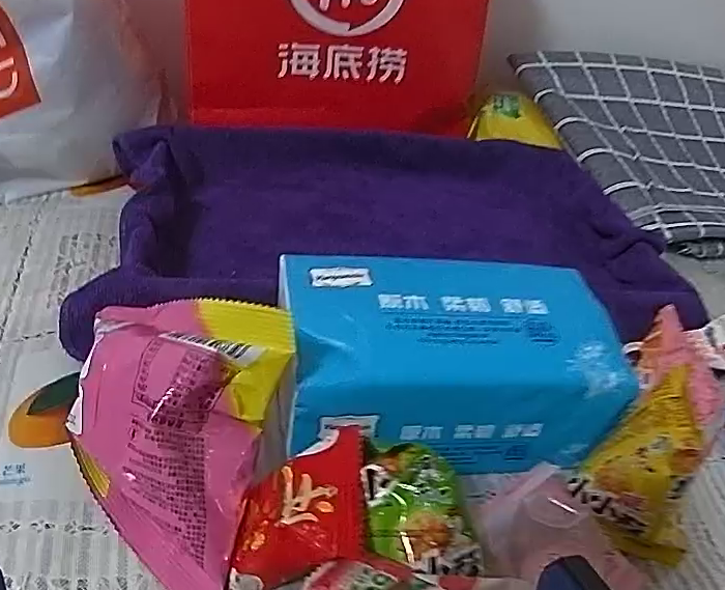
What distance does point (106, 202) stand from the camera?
1.386ft

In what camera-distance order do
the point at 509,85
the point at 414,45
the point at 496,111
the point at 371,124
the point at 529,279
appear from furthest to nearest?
the point at 509,85 → the point at 496,111 → the point at 371,124 → the point at 414,45 → the point at 529,279

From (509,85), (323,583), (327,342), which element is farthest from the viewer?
(509,85)

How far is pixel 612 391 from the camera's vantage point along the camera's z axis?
259 millimetres

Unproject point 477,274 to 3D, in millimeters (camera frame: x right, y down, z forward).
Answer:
(55, -10, 299)

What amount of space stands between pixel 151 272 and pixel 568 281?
0.684 feet

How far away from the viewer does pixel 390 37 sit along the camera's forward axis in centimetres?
45.2

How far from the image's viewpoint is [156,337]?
0.22 m

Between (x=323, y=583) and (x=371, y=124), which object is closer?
(x=323, y=583)

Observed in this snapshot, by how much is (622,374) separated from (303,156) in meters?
0.30

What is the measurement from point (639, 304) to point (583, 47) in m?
0.37

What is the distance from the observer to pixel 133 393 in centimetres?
21.0

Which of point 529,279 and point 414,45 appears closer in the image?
point 529,279

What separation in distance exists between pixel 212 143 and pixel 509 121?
0.25 metres

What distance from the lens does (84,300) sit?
0.955 ft

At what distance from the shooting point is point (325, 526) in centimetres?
19.6

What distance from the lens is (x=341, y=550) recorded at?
192 millimetres

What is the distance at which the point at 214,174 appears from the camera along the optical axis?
458mm

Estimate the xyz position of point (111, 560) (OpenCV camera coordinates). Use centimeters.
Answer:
(-9.5, 10.1, 21.5)

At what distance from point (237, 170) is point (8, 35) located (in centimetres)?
19.5

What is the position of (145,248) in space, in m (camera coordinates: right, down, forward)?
(-0.114, -0.026, 0.326)

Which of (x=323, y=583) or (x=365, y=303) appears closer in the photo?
(x=323, y=583)

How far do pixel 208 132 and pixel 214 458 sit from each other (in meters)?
0.31
